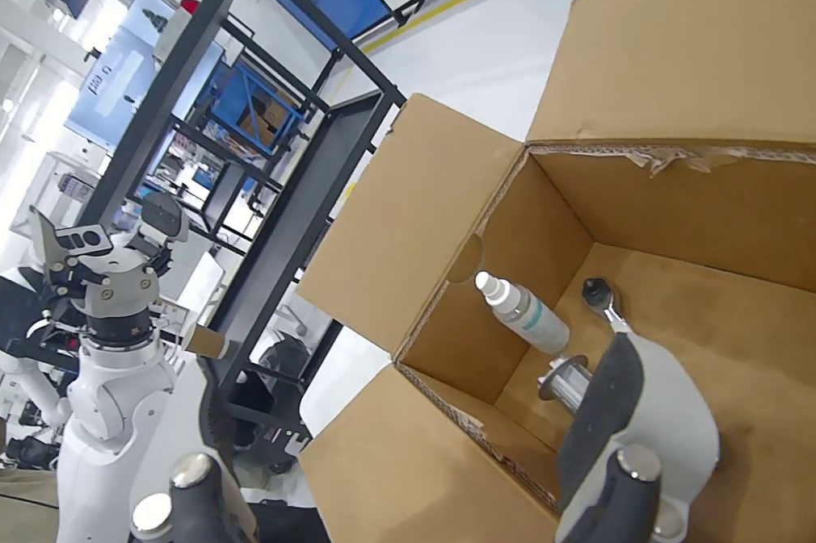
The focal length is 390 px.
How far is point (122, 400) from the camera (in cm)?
40.9
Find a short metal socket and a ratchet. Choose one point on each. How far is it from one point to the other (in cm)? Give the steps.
Short metal socket: pixel (562, 380), depth ~ 34.8 cm
Ratchet: pixel (602, 301), depth ~ 39.0 cm
Gap in the image plane ~ 9.1 cm
Depth gap = 39.0 - 34.8 = 4.2 cm
Straight-line distance = sqrt(gap in the image plane**2 + depth gap**2) = sqrt(9.1**2 + 4.2**2) = 10.0 cm
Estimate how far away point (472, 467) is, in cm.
25.2
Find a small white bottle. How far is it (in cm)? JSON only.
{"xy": [526, 311], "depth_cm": 35.5}
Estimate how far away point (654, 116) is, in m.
0.253
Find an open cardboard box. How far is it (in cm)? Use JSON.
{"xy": [724, 37], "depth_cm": 22.2}
